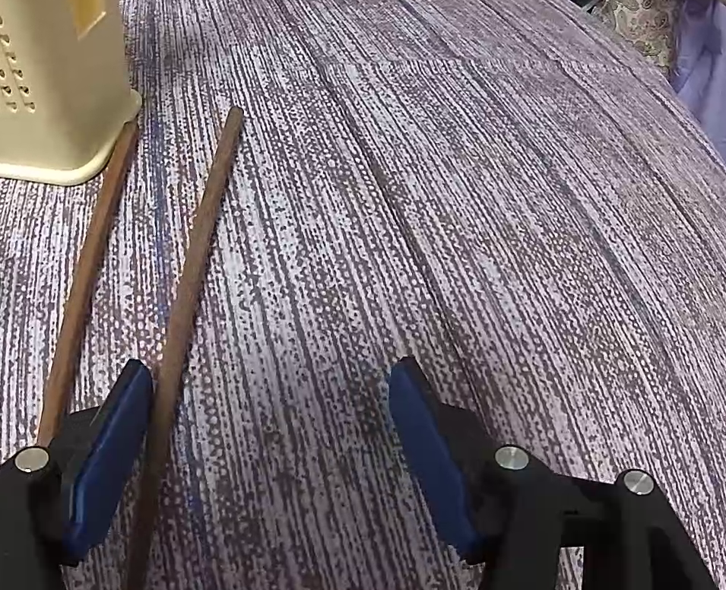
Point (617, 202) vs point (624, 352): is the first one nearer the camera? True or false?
false
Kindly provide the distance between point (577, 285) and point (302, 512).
122 mm
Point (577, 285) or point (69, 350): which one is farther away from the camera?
point (577, 285)
